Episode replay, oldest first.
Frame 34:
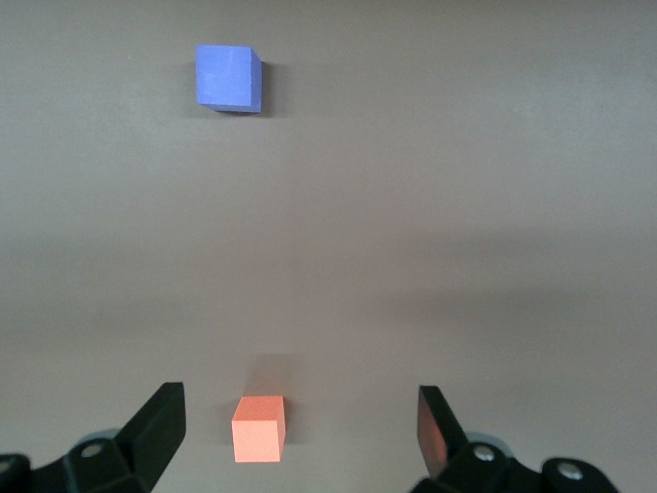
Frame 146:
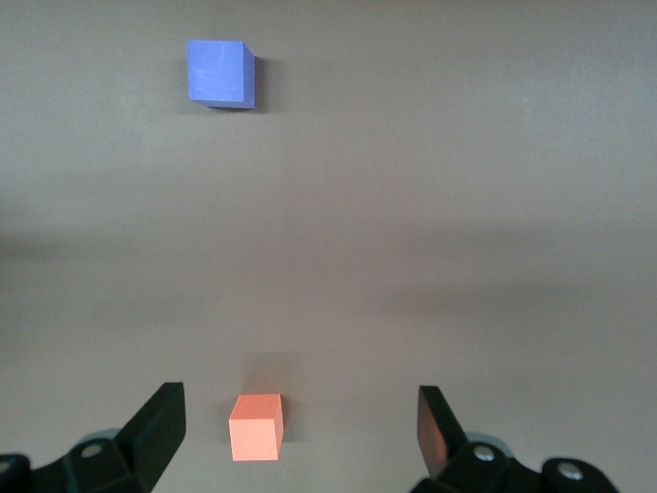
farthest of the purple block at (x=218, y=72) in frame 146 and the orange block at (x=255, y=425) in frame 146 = the orange block
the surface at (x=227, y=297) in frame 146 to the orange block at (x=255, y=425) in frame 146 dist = 171 mm
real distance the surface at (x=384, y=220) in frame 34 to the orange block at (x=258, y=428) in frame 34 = 318 mm
